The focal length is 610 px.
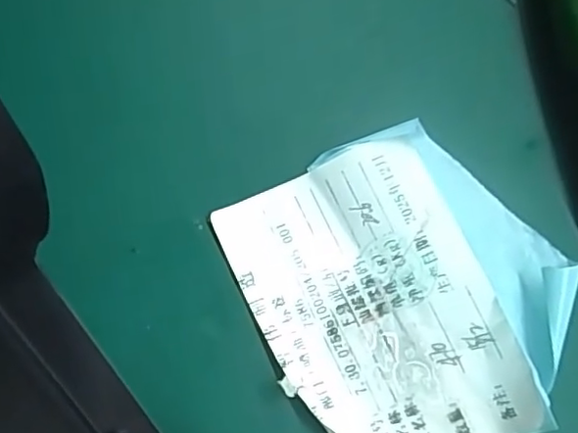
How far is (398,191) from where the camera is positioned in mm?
195

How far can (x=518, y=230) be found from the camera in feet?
0.675

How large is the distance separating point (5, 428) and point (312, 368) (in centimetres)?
10.1

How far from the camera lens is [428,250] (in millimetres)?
192

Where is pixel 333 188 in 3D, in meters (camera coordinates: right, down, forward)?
(0.014, -0.008, 0.198)

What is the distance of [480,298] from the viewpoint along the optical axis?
0.617ft

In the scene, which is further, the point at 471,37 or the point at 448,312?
the point at 471,37

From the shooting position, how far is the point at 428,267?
19.1 centimetres

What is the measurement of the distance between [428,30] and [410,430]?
0.138 metres

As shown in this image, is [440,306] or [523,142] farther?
[523,142]

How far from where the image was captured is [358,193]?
0.645ft

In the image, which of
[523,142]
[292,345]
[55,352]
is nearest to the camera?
[55,352]

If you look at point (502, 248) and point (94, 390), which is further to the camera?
point (502, 248)

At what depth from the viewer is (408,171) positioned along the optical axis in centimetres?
19.7

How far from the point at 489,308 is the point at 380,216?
4.2cm

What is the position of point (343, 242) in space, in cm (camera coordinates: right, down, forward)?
(1.7, 0.9, 19.7)

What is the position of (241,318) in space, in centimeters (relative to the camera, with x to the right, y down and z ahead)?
(-1.5, 3.2, 18.4)

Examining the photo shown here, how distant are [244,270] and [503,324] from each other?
0.255 feet

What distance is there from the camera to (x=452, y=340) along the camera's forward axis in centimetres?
19.0

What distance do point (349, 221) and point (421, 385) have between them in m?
0.055

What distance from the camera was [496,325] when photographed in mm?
187

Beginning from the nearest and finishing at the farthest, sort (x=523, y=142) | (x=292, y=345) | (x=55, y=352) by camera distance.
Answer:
(x=55, y=352) < (x=292, y=345) < (x=523, y=142)
